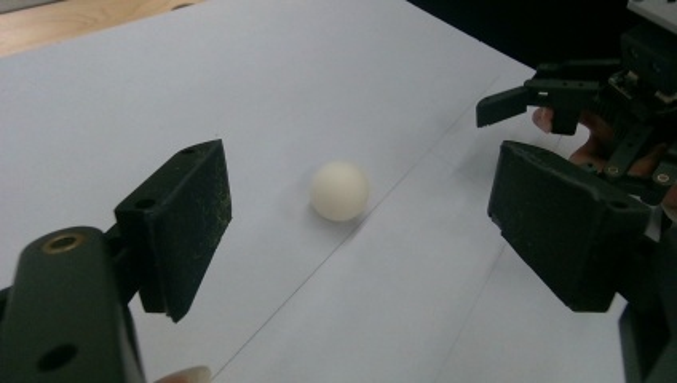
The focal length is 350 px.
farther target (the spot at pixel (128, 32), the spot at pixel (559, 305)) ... The spot at pixel (128, 32).
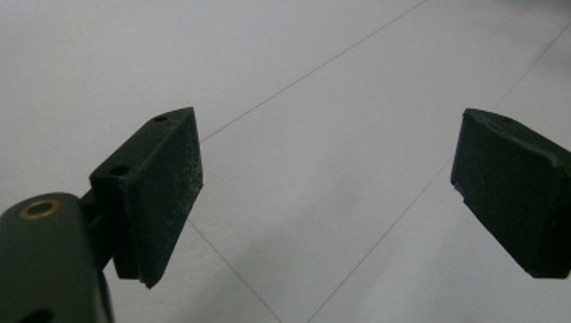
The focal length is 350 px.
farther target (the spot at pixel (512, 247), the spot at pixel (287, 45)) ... The spot at pixel (287, 45).
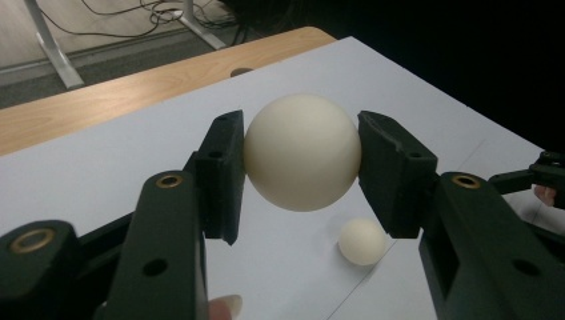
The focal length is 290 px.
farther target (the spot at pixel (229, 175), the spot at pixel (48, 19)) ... The spot at pixel (48, 19).
